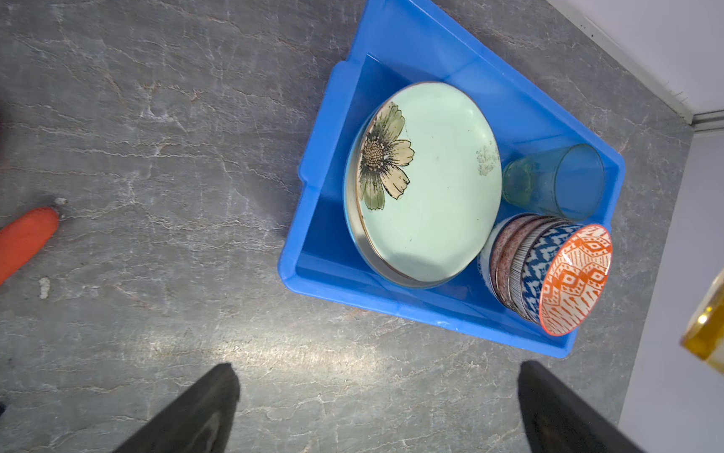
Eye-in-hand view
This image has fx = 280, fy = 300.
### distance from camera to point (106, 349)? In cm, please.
26.7

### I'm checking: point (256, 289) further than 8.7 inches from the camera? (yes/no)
yes

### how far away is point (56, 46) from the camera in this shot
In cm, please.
23.1

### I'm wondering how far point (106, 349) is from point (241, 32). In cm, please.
30.0

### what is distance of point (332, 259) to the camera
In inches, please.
12.6

